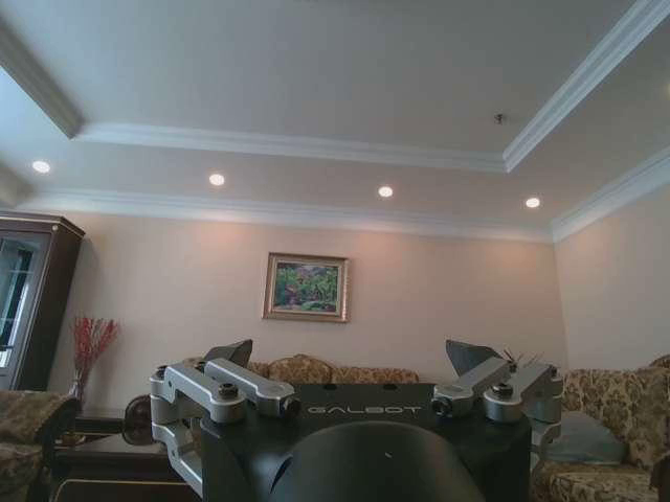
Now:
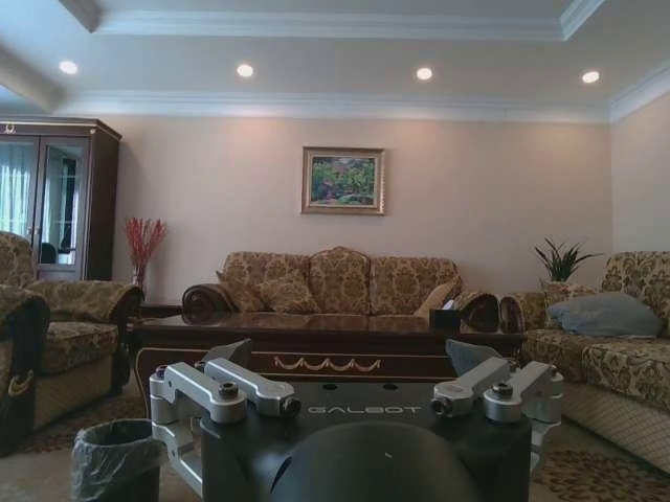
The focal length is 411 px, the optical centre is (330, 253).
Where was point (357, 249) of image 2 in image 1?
[318, 357]
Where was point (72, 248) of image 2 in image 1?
[9, 346]
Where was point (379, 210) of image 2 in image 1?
[341, 318]
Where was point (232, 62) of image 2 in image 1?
[206, 171]
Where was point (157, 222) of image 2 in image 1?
[110, 322]
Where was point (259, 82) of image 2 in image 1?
[230, 190]
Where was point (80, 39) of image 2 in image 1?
[58, 143]
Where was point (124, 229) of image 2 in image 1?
[71, 329]
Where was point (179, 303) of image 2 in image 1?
[121, 416]
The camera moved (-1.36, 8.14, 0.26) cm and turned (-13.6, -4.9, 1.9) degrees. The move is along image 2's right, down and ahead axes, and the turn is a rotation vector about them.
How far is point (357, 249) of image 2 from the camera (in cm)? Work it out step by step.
In image 1: (318, 357)
Lens distortion: small
Corrected for the turn = (318, 357) rotated by (13.6, 4.9, -1.9) degrees = (355, 257)
Disparity in y = 257 - 249 = 8 px, too small to triangulate
Depth ≈ 393.1 cm
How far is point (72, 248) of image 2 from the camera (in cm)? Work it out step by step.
In image 1: (9, 346)
Lens distortion: small
Corrected for the turn = (9, 346) rotated by (13.6, 4.9, -1.9) degrees = (71, 254)
Disparity in y = 254 - 248 = 6 px, too small to triangulate
Depth ≈ 359.6 cm
